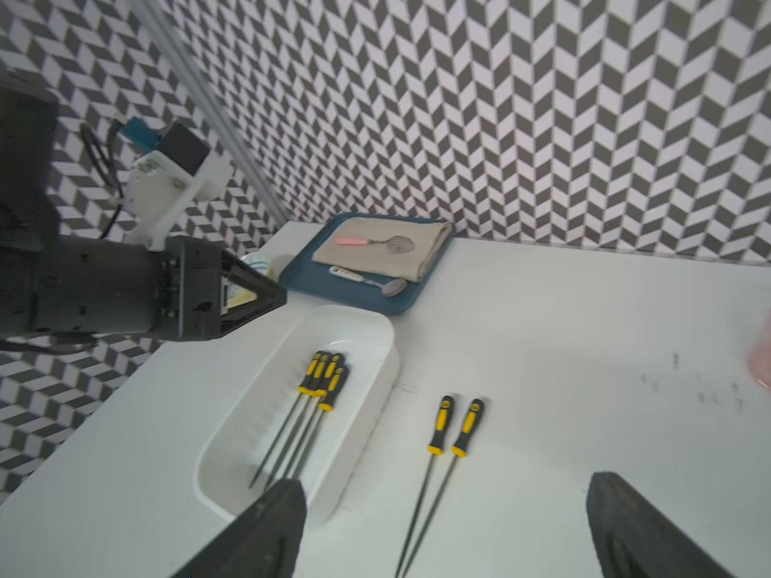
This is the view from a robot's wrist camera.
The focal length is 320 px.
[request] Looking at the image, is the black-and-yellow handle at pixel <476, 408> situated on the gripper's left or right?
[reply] right
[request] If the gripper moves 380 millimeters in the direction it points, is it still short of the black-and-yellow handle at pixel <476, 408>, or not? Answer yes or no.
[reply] no
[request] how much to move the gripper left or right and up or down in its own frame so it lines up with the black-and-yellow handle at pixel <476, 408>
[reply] 58 millimeters right / 177 millimeters down
